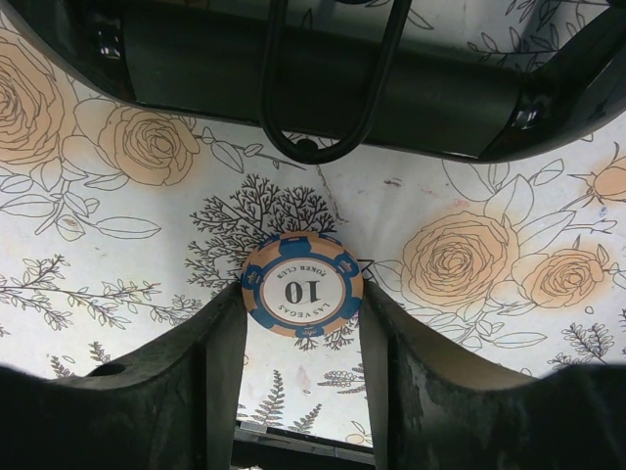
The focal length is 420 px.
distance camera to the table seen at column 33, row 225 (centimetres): 13
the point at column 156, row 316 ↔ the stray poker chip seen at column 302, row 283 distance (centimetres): 6
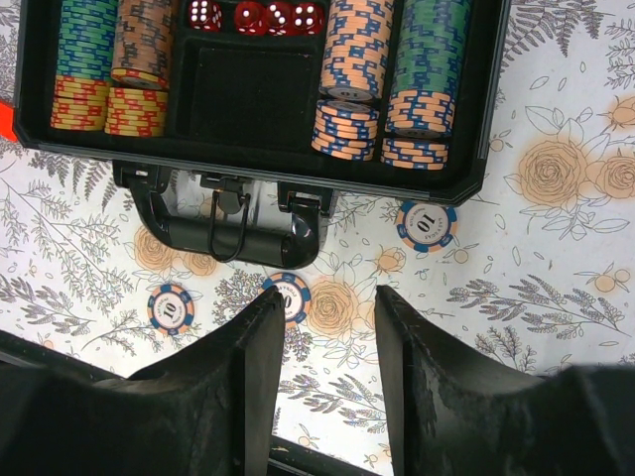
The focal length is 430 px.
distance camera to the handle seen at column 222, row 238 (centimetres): 30
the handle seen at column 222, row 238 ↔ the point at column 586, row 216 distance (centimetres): 24
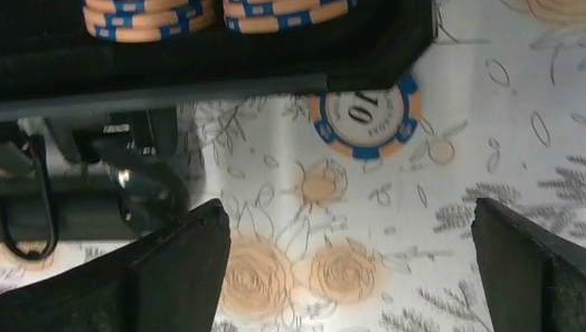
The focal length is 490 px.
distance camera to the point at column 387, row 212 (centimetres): 18
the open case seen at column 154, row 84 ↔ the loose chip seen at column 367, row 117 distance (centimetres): 7
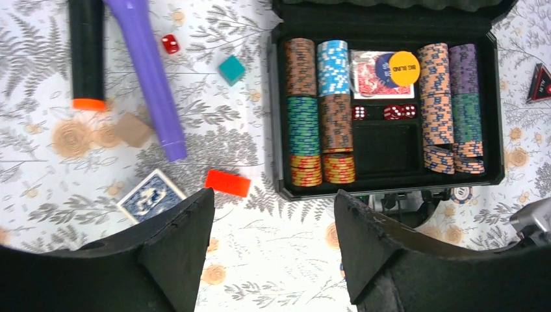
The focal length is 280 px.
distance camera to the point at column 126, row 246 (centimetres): 7
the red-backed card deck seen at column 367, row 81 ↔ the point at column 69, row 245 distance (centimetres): 43
